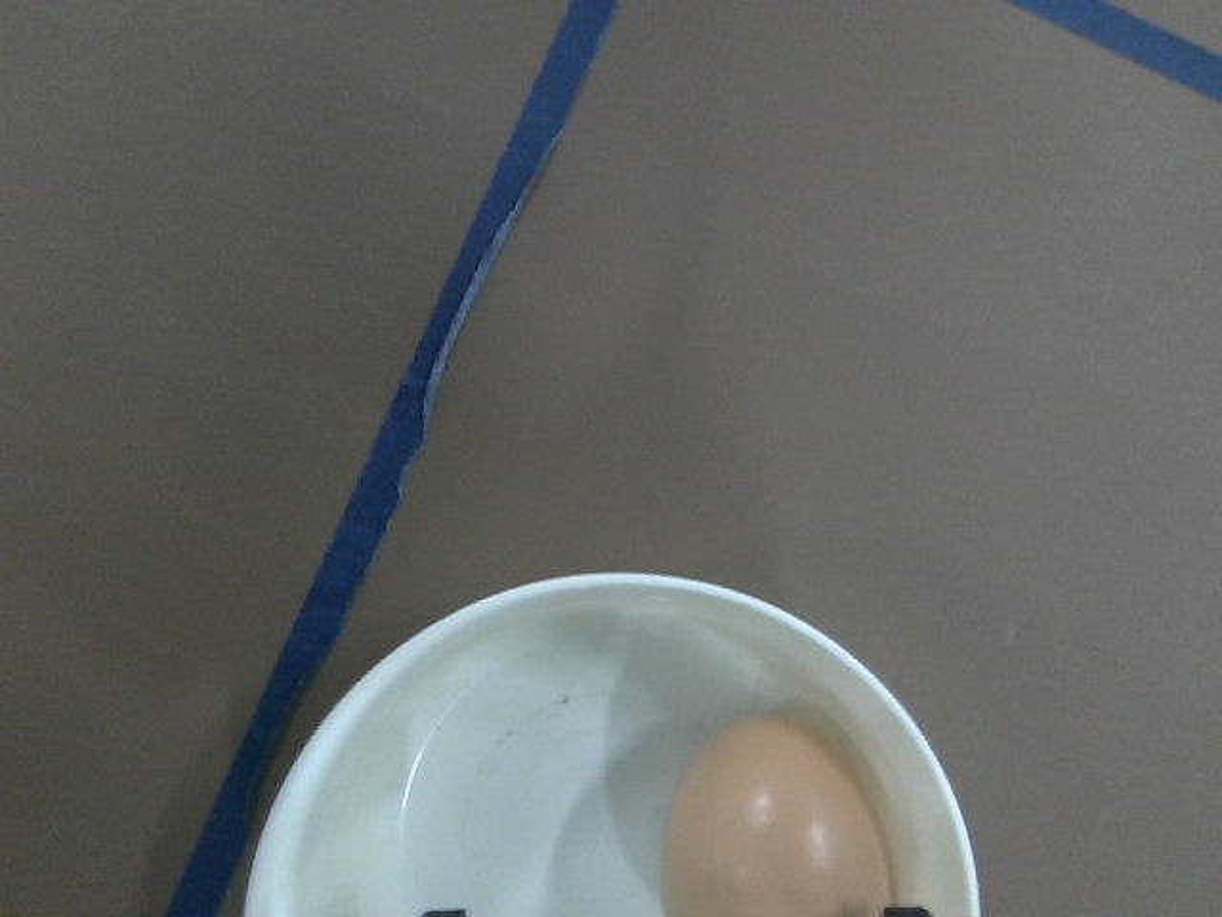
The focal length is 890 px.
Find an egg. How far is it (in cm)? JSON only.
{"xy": [799, 864], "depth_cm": 17.4}
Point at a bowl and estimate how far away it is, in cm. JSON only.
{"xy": [493, 774], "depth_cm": 19.0}
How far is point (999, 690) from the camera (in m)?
0.20
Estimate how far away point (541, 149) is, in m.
0.20
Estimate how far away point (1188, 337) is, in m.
0.20
